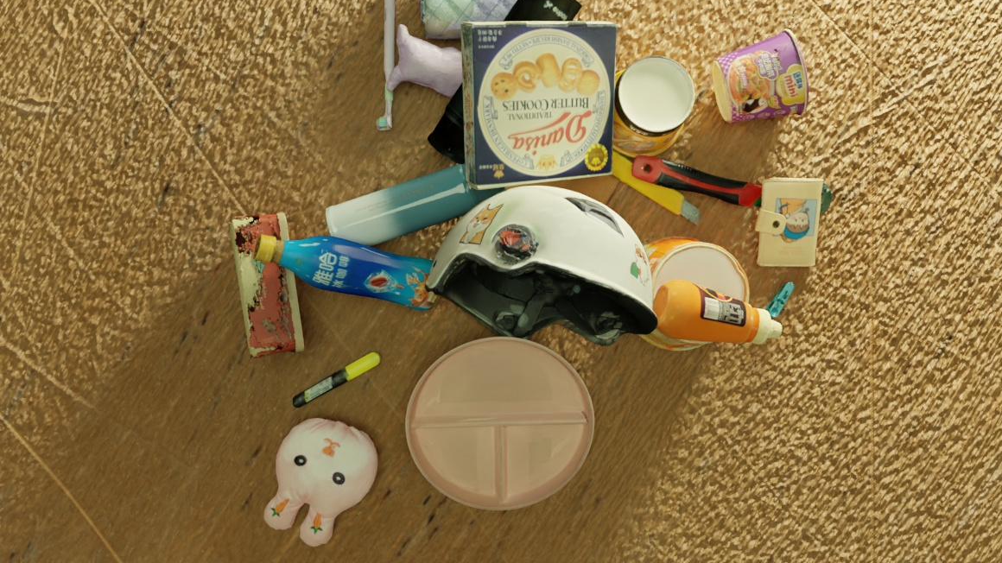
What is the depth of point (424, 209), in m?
0.939
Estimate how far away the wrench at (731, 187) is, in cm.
103.0
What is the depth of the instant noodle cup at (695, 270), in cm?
98.2
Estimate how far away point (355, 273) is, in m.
0.905
